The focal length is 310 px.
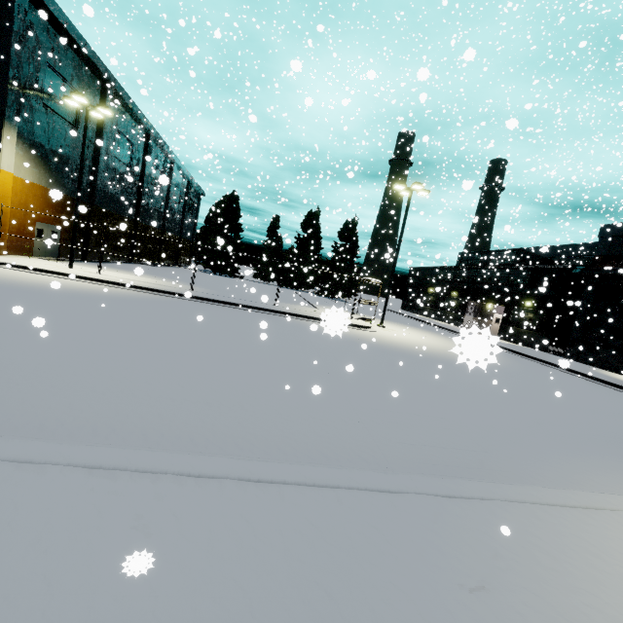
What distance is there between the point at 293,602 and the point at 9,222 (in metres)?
26.8

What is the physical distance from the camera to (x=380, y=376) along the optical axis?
32.3 feet

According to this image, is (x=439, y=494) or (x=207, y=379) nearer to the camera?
(x=439, y=494)

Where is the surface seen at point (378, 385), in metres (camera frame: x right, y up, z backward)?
(1.88, -2.10, -8.77)

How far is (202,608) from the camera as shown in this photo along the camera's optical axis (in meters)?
2.11

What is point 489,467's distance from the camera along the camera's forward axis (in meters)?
5.37

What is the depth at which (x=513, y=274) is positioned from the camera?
32.7 metres

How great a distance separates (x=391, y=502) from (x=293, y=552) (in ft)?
4.60

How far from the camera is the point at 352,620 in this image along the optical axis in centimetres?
222

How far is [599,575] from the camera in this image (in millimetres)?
3092

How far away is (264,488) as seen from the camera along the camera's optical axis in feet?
11.1

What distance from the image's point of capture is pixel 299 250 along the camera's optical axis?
5041cm

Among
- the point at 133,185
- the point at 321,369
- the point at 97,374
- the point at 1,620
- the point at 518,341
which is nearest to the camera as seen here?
the point at 1,620

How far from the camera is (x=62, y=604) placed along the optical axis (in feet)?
6.49

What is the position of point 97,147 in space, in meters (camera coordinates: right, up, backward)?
(-18.53, 14.23, -27.02)

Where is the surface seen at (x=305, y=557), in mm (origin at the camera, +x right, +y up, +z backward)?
(-54, -2102, -2664)

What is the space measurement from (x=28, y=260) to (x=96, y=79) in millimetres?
17228

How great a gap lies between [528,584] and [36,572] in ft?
13.0

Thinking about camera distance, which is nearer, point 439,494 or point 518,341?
point 439,494

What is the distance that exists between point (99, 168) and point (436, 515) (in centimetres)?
3468

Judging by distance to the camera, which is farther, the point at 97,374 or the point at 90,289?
the point at 90,289

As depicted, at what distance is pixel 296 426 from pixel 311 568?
2912 millimetres

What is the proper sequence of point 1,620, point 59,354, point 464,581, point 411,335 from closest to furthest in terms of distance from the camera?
point 1,620 < point 464,581 < point 59,354 < point 411,335
